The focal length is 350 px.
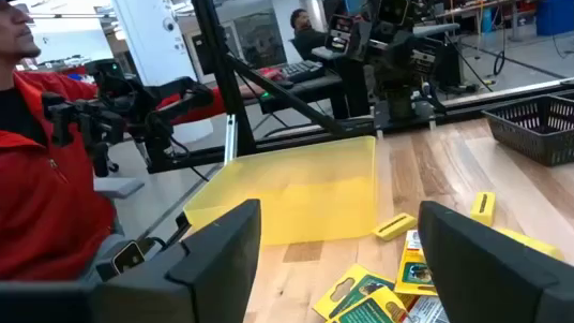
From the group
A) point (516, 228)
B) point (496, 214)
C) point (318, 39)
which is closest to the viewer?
point (516, 228)

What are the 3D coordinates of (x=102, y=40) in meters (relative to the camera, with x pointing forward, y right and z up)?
(4.286, -2.222, 1.462)

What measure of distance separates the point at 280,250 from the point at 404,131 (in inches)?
16.20

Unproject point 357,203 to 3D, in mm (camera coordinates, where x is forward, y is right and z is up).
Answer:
(401, 82, -48)

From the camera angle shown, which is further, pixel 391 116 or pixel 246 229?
pixel 391 116

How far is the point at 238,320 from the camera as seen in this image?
0.282 feet

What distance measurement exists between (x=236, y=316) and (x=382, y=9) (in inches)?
22.09

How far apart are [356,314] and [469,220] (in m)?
0.226

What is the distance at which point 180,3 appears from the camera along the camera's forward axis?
4.423 meters

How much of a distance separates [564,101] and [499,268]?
1.958 feet

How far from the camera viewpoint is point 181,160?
35.09 inches

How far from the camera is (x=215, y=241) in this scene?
7.7 cm

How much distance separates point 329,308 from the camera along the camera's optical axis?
31.2 cm

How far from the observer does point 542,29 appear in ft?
15.738

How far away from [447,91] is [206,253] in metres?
4.327

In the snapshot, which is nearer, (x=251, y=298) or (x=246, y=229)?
(x=246, y=229)

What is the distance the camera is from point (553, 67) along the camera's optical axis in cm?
369.9

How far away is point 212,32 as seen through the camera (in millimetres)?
733

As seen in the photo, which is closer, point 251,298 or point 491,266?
point 491,266

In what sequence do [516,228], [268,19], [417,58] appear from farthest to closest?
[268,19] > [417,58] > [516,228]

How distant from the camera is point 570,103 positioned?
1.626ft

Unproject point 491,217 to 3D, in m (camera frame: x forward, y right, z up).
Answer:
(0.371, 0.225, -0.062)

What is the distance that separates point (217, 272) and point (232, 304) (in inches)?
0.57
